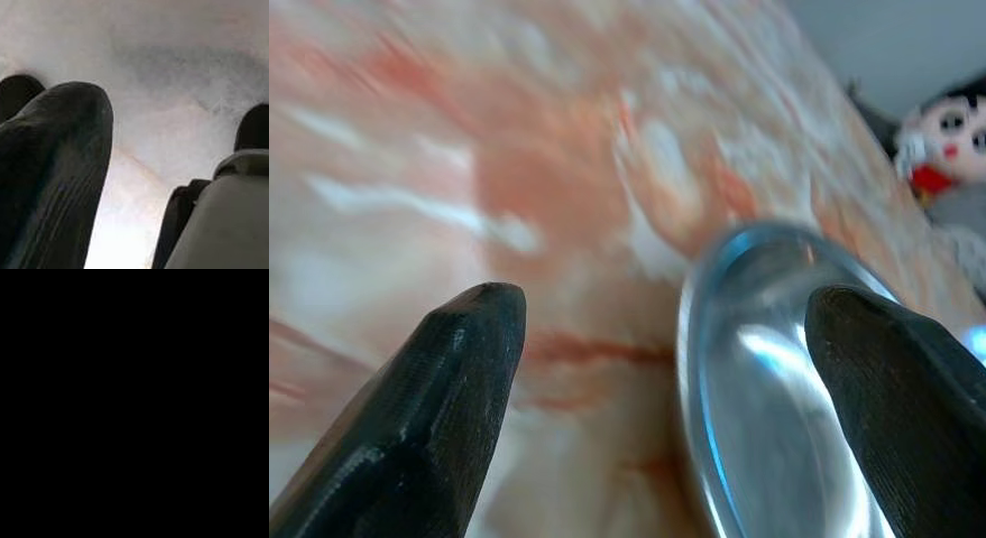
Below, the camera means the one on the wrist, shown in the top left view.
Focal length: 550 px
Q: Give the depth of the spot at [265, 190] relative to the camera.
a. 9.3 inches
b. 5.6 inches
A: a
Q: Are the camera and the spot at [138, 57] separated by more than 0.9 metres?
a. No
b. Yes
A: a
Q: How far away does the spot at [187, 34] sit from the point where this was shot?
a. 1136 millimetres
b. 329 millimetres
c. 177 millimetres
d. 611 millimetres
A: d
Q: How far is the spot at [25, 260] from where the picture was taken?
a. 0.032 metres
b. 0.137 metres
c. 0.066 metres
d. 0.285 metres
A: c
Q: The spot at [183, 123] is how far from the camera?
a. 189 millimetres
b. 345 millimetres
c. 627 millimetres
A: c
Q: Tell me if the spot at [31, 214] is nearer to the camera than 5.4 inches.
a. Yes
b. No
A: a
